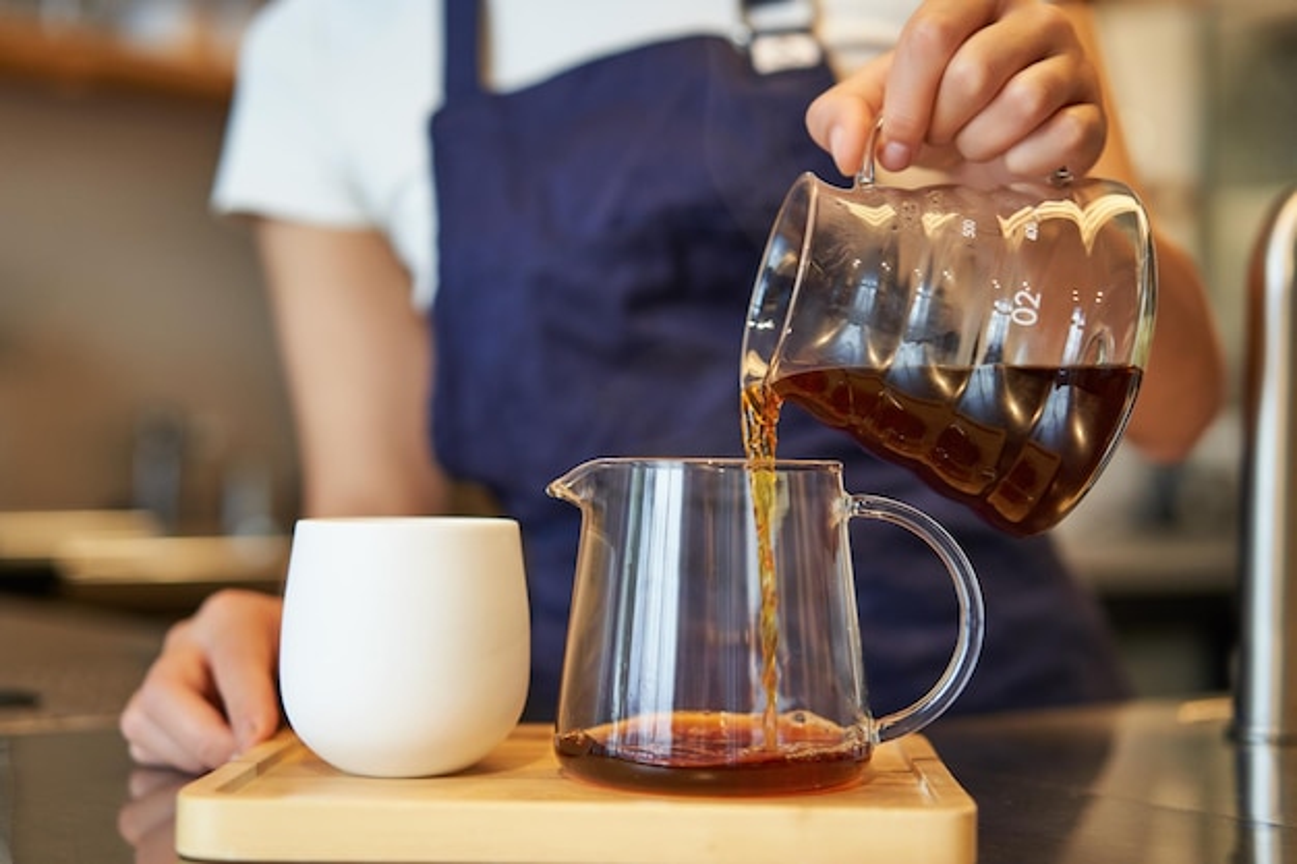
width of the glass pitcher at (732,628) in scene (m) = 0.13
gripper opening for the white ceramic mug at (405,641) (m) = 0.08
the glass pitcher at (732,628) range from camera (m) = 0.84
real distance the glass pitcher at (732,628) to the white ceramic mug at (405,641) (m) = 0.11
